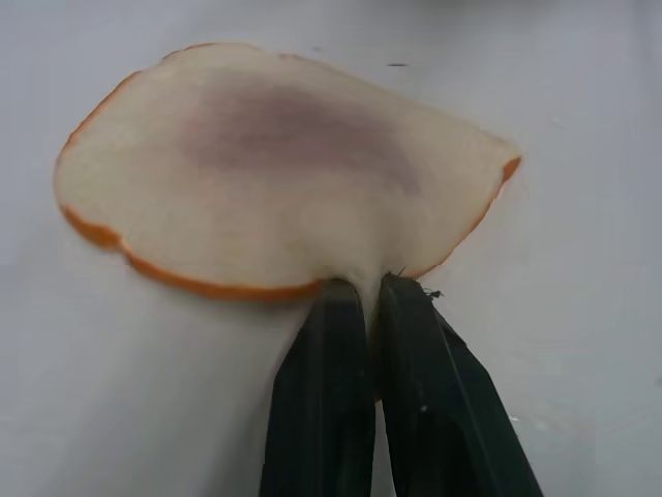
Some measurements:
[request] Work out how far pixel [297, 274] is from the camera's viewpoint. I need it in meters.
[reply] 0.097
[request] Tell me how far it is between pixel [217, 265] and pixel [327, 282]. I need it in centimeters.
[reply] 2.9
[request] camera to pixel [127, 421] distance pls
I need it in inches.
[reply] 3.8
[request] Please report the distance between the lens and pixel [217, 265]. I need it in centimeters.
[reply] 10.1
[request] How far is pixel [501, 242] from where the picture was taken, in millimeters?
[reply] 122
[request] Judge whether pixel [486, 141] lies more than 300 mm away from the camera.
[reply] no
